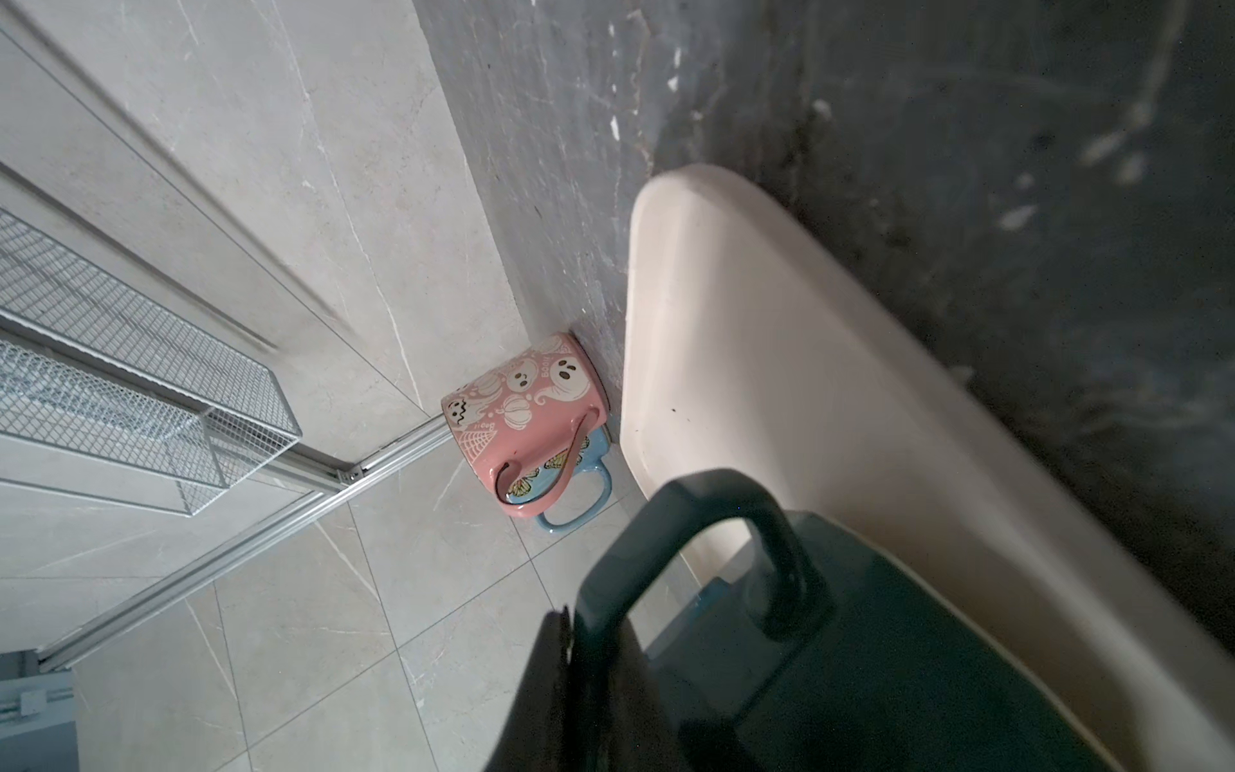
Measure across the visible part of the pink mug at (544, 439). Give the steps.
True span: about 10.1 cm
Endpoints: (501, 365), (568, 480)
Apparent span = sqrt((568 - 501)^2 + (480 - 365)^2) = 133 px
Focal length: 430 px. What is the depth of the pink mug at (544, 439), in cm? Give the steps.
Depth = focal length * true span / apparent span = 430 * 10.1 / 133 = 32.7 cm
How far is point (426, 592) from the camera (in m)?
0.744
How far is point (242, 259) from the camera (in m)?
0.414
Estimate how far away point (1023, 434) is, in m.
0.069
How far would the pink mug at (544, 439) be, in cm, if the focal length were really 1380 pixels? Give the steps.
Depth = focal length * true span / apparent span = 1380 * 10.1 / 133 = 104.8 cm
